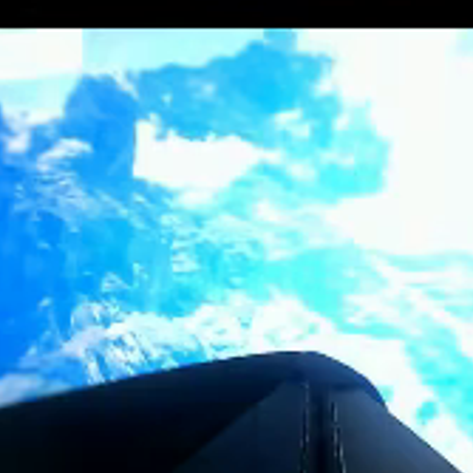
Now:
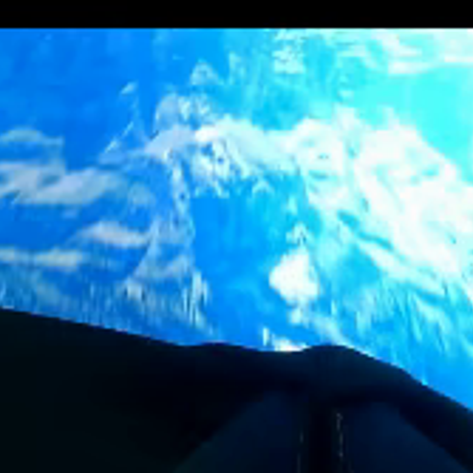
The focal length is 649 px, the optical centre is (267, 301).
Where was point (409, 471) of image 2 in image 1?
on the gripper
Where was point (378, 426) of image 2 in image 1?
on the gripper
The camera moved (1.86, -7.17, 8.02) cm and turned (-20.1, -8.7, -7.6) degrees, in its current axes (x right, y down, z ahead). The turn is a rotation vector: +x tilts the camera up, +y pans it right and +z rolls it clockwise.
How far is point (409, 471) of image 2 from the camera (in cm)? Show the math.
Same point in image 1: it moves with the camera, so can't triangulate
Depth ~ 11.3 cm
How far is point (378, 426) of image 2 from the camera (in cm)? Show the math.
Same point in image 1: it moves with the camera, so can't triangulate
Depth ~ 13.4 cm
